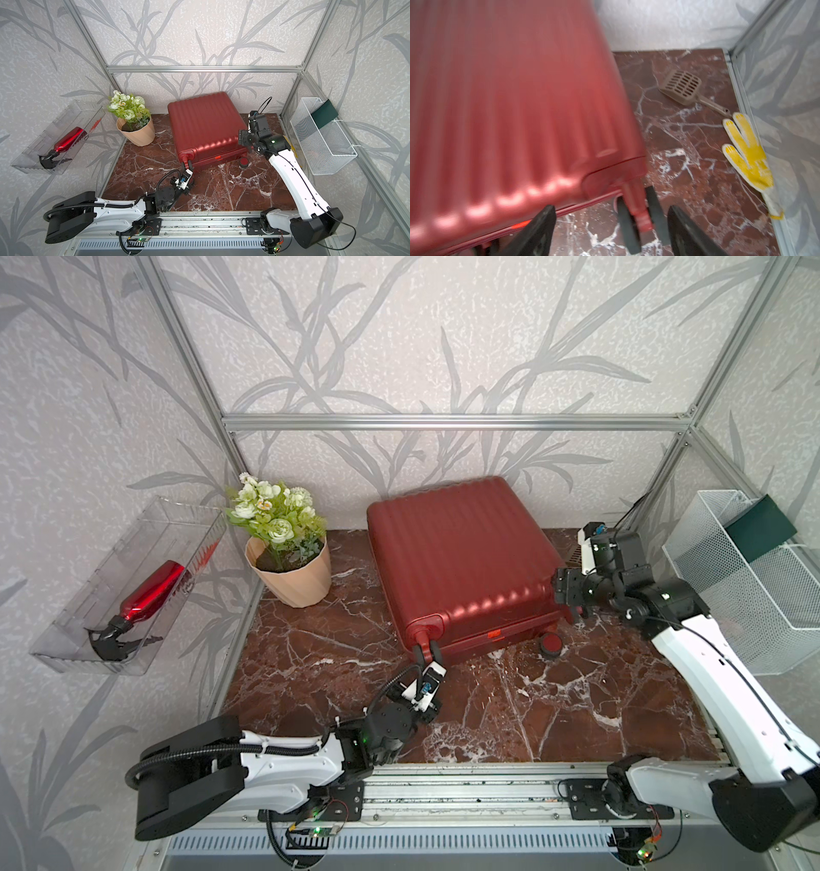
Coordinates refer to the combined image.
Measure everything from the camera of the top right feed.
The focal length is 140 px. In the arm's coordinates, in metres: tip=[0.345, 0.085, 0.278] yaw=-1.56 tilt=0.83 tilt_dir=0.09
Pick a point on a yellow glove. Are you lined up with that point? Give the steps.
Yellow glove: pixel (749, 155)
Going straight down, the gripper lands at: (619, 195)
Gap right in the picture: about 0.320 m
Gap up in the picture: about 0.087 m
Picture right, in the arm's axes = (cos(yaw), sin(yaw)) = (cos(-1.56), sin(-1.56)) = (0.011, -1.000)
Picture up, in the arm's axes = (-sin(yaw), cos(yaw)) = (1.000, 0.011)
Move = gap right * picture right + gap up * picture up = 0.320 * (0.011, -1.000) + 0.087 * (1.000, 0.011) = (0.091, -0.319) m
New position = tip + move = (0.345, 0.085) + (0.091, -0.319) = (0.436, -0.234) m
Distance to move = sqrt(0.091^2 + (-0.319)^2) = 0.332 m
Lined up (within 0.02 m)? 0.332 >= 0.02, so no
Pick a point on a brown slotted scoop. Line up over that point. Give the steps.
Brown slotted scoop: pixel (680, 88)
Going straight down, the gripper lands at: (619, 195)
Gap right in the picture: about 0.178 m
Gap up in the picture: about 0.264 m
Picture right, in the arm's axes = (cos(yaw), sin(yaw)) = (cos(-1.56), sin(-1.56)) = (0.011, -1.000)
Picture up, in the arm's axes = (-sin(yaw), cos(yaw)) = (1.000, 0.011)
Move = gap right * picture right + gap up * picture up = 0.178 * (0.011, -1.000) + 0.264 * (1.000, 0.011) = (0.266, -0.175) m
New position = tip + move = (0.345, 0.085) + (0.266, -0.175) = (0.611, -0.090) m
Distance to move = sqrt(0.266^2 + (-0.175)^2) = 0.318 m
Lined up already (within 0.02 m)? 0.318 >= 0.02, so no
